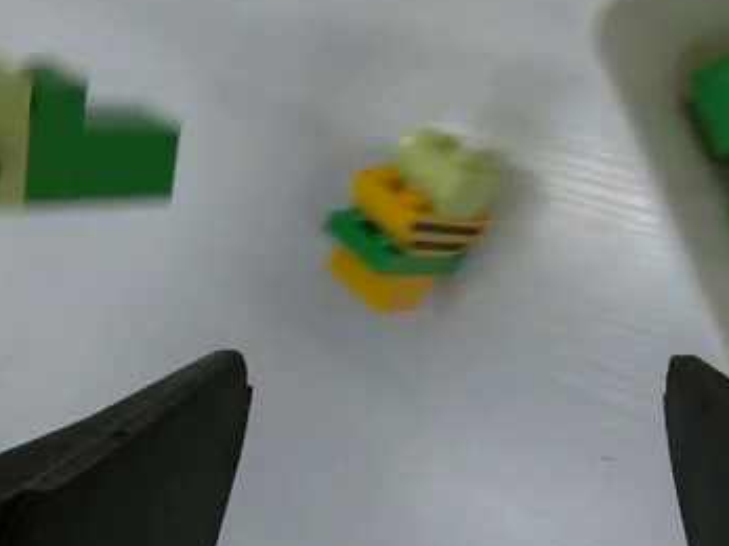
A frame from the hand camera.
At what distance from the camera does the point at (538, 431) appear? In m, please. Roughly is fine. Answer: 0.34
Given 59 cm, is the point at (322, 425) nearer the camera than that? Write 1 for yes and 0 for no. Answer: 1
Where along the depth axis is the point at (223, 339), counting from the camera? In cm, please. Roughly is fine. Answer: 43
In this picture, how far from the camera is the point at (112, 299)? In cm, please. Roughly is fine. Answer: 48
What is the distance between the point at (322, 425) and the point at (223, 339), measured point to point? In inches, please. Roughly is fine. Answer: 3
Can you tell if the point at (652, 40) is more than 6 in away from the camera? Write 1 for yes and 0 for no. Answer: 1
